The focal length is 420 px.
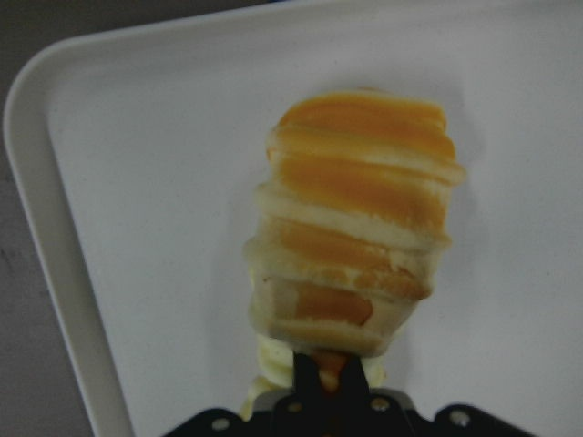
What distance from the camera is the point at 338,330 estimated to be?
13.8cm

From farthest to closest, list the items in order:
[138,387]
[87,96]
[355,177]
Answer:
1. [138,387]
2. [87,96]
3. [355,177]

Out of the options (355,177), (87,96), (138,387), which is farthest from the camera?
(138,387)

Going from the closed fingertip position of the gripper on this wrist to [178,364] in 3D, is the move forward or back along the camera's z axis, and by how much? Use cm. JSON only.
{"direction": "forward", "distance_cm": 2.4}

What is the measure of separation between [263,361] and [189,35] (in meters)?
0.121

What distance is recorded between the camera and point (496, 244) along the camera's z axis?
172 mm

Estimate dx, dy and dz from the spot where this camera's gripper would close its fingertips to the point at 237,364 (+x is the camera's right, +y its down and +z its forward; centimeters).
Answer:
(-3.6, 0.6, 2.4)

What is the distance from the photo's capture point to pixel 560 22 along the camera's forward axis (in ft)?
0.502

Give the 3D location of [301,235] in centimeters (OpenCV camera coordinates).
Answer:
(0.3, 0.6, 13.9)

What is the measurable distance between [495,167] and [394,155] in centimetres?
5.4

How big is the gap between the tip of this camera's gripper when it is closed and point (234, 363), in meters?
0.045

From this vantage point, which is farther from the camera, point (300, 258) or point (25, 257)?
point (25, 257)

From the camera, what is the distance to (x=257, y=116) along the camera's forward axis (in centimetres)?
16.1

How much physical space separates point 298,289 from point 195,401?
88 millimetres

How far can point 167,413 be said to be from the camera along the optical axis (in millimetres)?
189

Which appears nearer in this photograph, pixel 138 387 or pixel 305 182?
pixel 305 182

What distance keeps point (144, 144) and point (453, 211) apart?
124 millimetres

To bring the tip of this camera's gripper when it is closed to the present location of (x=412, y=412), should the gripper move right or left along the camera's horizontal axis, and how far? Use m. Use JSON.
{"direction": "right", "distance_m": 0.021}

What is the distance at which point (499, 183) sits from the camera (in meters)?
0.167

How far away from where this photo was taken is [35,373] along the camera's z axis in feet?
0.615

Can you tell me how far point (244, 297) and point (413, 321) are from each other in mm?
72

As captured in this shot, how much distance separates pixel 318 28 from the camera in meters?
0.153

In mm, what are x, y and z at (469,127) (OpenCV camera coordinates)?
(67, -35, 162)

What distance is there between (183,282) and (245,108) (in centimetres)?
7.5

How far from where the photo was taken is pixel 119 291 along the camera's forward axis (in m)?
0.177

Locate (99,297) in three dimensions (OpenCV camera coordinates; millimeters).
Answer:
(-81, 33, 177)
